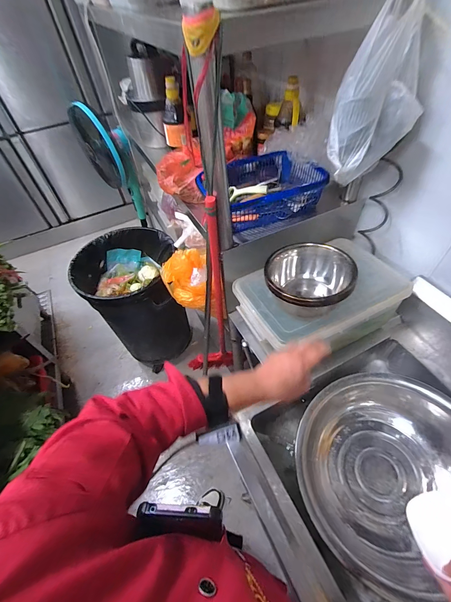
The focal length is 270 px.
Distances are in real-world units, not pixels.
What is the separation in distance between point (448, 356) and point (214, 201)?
777mm

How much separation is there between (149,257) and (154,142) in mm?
556

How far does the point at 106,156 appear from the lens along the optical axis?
5.457 ft

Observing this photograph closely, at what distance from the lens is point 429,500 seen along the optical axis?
43.0 cm

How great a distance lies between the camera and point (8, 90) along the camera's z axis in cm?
200.1

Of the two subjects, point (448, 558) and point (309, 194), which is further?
point (309, 194)

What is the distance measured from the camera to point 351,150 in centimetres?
59.1

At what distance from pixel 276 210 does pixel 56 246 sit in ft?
7.826

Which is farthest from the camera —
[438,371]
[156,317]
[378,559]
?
[156,317]

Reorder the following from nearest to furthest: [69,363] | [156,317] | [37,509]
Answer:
[37,509], [156,317], [69,363]

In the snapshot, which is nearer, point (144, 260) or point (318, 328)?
point (318, 328)

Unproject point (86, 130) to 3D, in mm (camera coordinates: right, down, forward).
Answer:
(-803, -988, 1591)

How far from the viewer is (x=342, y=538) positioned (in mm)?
648

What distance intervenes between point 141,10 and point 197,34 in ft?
1.983

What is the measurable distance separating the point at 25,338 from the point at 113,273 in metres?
0.507

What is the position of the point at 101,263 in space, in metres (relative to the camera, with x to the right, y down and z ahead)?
(-0.639, -0.192, 1.412)

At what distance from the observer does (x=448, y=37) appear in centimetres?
56.2

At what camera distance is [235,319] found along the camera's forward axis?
3.078 feet

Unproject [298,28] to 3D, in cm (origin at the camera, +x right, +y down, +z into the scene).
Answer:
(23.1, -86.0, 86.9)

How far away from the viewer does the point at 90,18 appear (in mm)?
1212

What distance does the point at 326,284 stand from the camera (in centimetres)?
72.6

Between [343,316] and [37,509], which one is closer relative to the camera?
[37,509]

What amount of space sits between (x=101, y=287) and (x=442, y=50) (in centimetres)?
142.5
